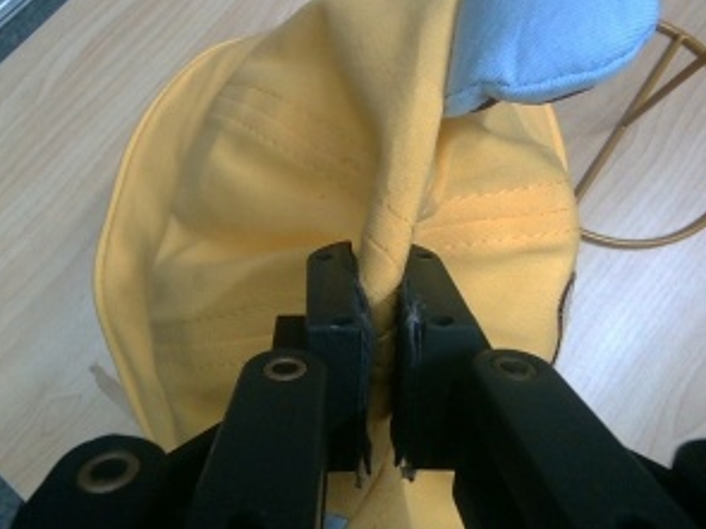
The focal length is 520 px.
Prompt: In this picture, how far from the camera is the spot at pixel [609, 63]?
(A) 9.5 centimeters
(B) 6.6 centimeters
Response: A

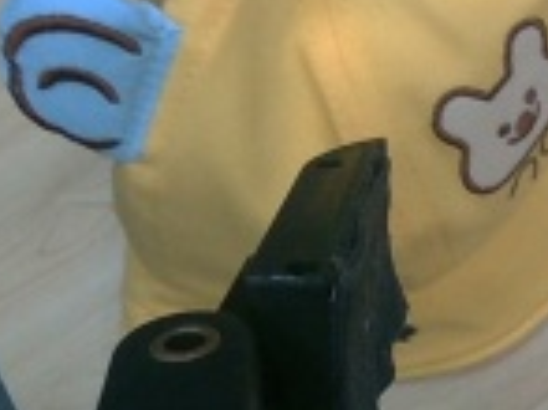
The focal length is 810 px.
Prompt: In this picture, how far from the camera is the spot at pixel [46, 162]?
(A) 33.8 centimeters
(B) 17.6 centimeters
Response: A

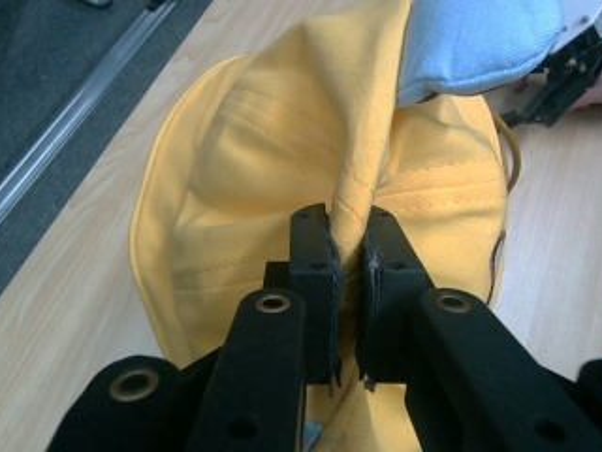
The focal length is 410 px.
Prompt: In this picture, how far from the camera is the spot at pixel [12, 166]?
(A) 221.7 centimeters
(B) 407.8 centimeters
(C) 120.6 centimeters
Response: C

